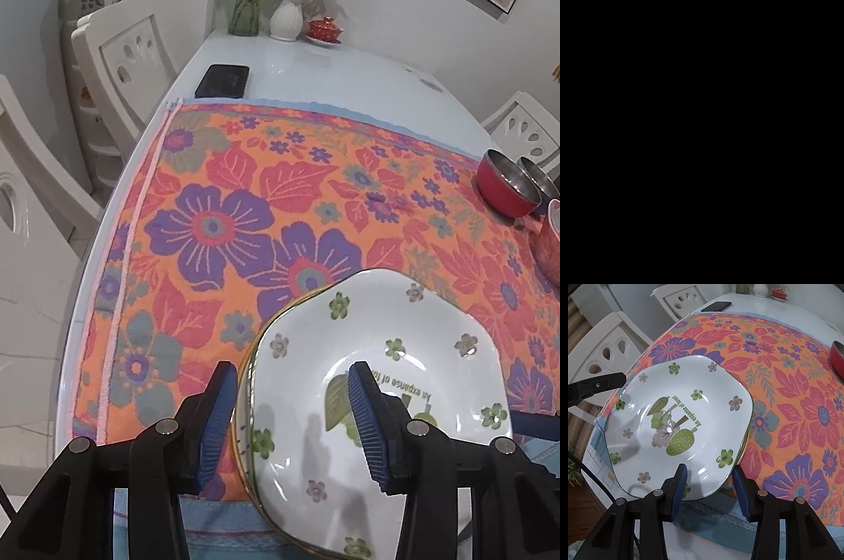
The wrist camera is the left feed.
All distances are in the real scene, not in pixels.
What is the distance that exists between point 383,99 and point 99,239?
0.588m

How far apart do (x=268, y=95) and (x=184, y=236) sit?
337mm

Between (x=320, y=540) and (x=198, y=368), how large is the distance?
13.3cm

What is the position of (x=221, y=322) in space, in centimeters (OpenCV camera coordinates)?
(-4.2, 3.1, 21.4)

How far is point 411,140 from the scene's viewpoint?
0.436m

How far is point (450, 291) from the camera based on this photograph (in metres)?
0.273

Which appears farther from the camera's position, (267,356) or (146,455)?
(267,356)

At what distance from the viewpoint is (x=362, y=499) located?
141mm

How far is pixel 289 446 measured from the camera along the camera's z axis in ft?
0.494

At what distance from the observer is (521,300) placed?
0.962ft

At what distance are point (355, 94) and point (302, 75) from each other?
11.8 cm

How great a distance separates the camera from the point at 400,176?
36.3 centimetres

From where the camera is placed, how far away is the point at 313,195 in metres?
0.303

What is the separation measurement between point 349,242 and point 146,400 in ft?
0.713

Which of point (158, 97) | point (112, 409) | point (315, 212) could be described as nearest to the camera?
point (112, 409)

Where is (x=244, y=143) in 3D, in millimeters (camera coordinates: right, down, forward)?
(-43, -164, 337)

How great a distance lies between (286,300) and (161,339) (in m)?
0.099

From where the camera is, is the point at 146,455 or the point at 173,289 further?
the point at 173,289

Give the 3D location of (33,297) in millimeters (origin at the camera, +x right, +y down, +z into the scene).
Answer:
(-258, 15, 240)

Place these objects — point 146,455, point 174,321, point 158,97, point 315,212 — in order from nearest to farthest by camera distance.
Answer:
point 146,455 → point 174,321 → point 315,212 → point 158,97

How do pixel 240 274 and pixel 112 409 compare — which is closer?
pixel 112 409

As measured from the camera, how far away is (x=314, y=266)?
25.7 centimetres

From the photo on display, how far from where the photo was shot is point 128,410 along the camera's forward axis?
0.545ft
